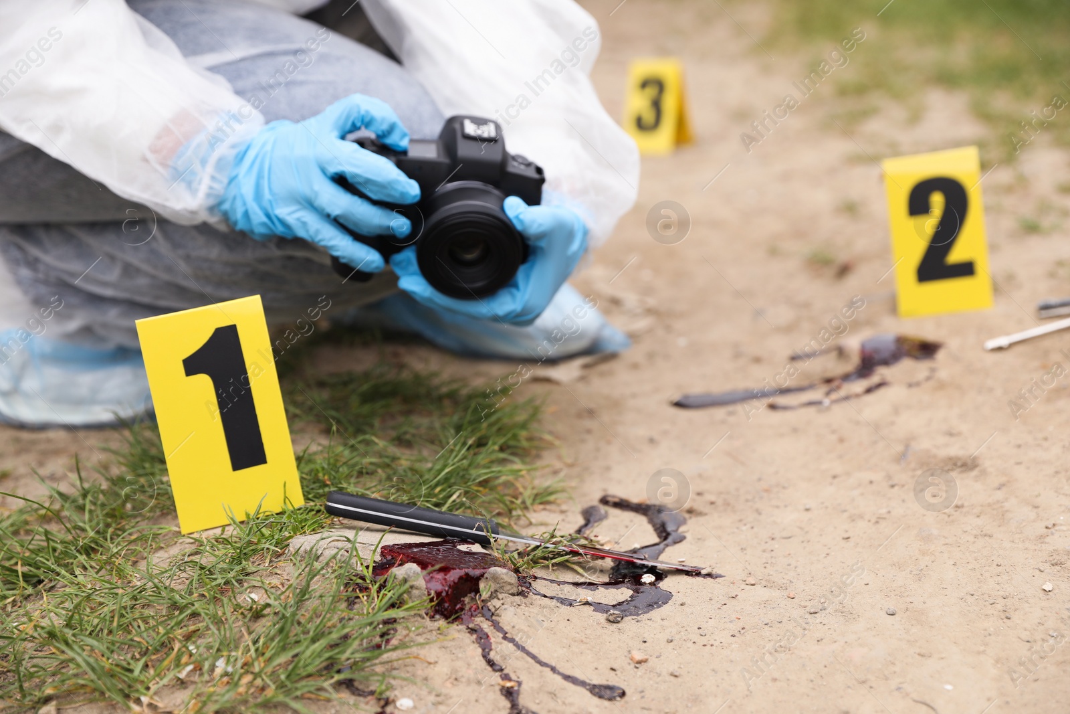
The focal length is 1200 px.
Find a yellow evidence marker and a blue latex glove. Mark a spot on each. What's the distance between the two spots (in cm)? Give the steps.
Yellow evidence marker: at (221, 411), depth ~ 68.0 cm
Blue latex glove: at (309, 189), depth ~ 73.4 cm
Offset in the image plane ~ 14.0 cm
Depth offset = 73.4 - 68.0 = 5.4 cm
Total distance = sqrt(offset in the image plane**2 + depth offset**2) = sqrt(14.0**2 + 5.4**2) = 15.0 cm
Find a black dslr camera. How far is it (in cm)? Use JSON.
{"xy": [459, 207], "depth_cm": 71.8}
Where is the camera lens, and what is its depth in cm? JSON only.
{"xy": [469, 241], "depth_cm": 73.6}
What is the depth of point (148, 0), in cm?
83.0
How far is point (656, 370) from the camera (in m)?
0.958
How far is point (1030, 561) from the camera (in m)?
0.643
